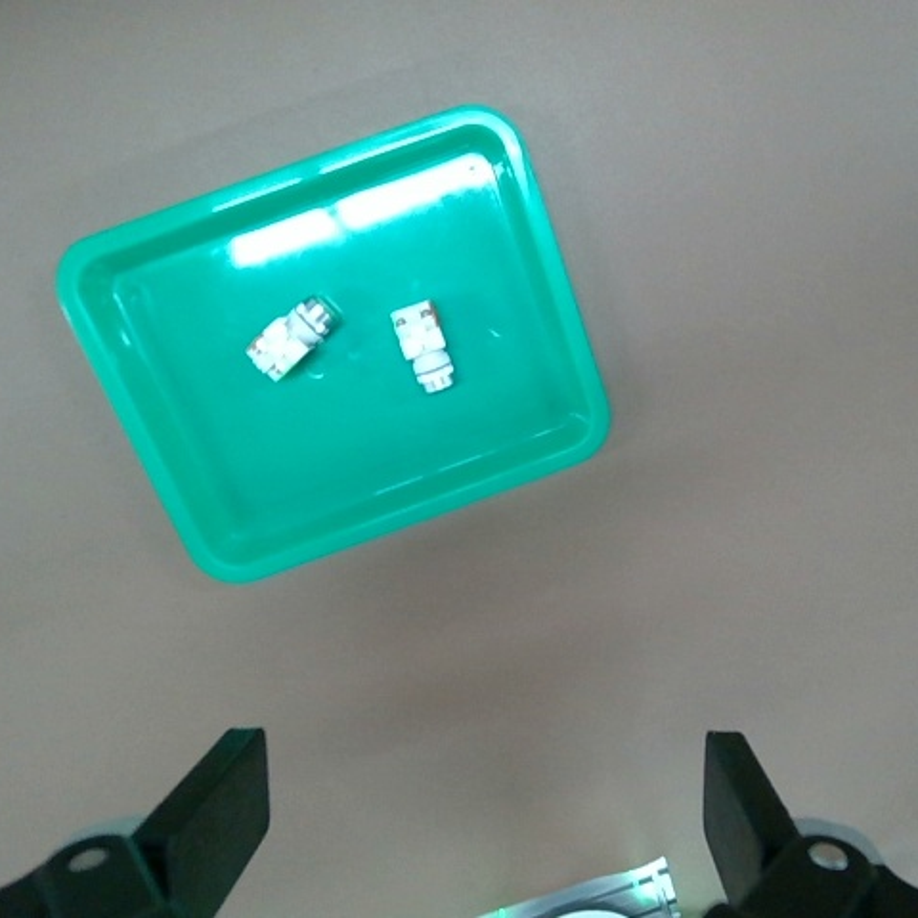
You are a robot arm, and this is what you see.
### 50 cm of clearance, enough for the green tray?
Yep

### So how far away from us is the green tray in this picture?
Around 57.2 cm

